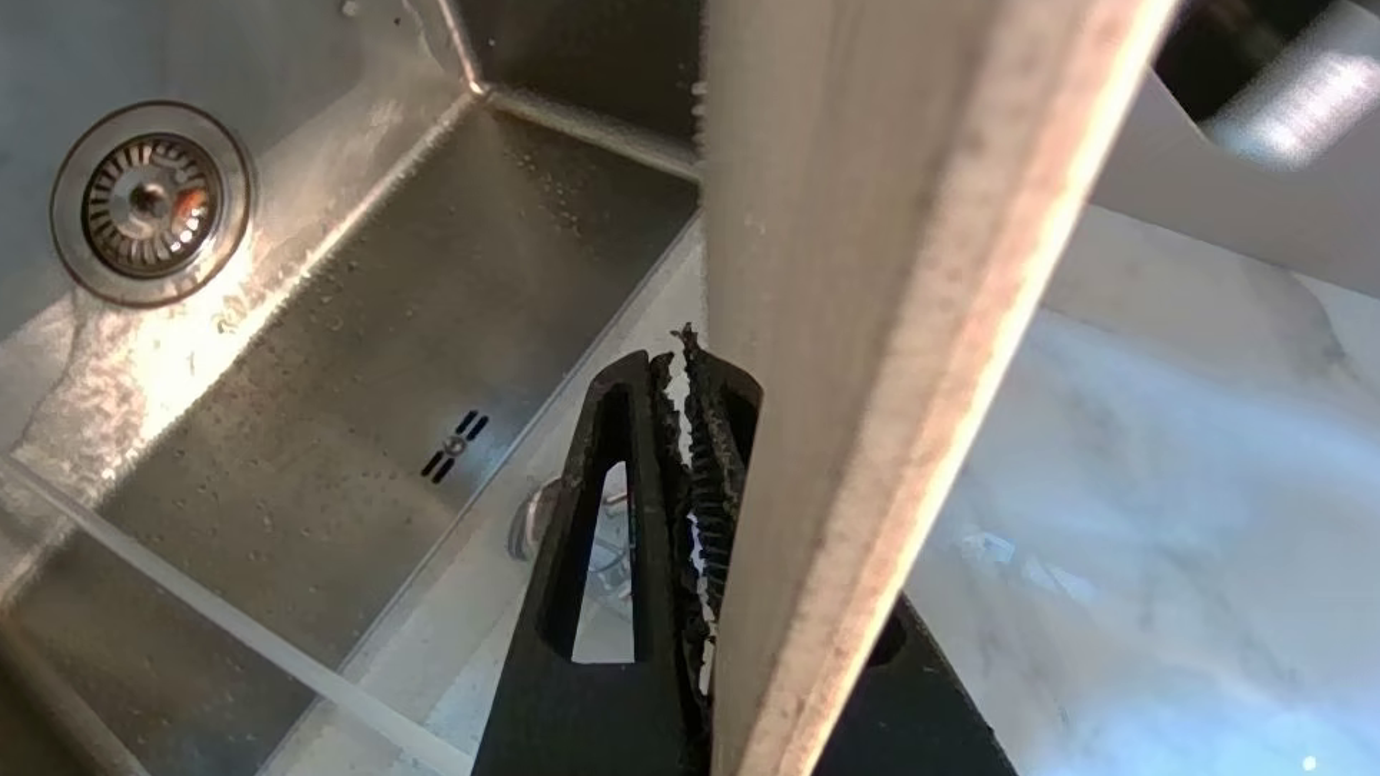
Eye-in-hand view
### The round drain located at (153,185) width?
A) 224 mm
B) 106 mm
B

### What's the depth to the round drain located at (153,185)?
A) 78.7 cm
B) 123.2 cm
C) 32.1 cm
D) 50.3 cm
D

